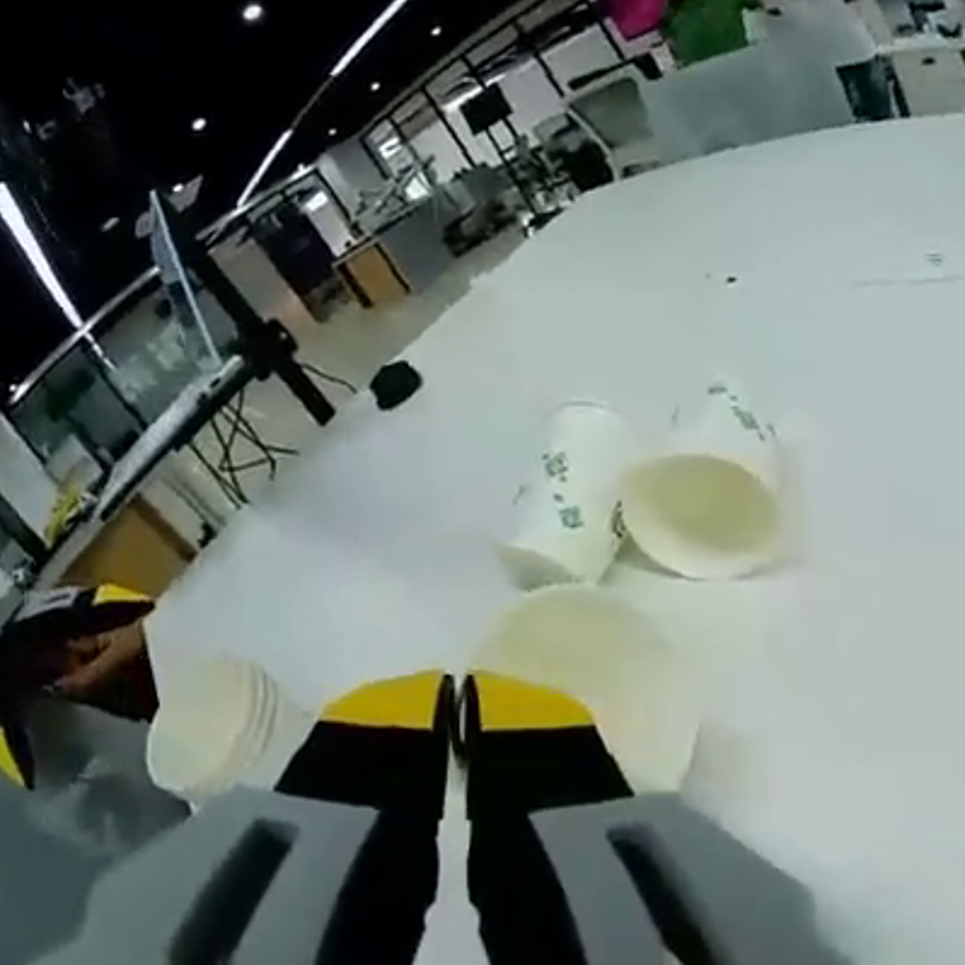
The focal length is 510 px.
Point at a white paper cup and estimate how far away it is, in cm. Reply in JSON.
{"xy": [564, 540], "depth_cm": 22.3}
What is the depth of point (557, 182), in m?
4.52
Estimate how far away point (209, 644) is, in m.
0.41
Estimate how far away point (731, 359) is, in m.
0.33
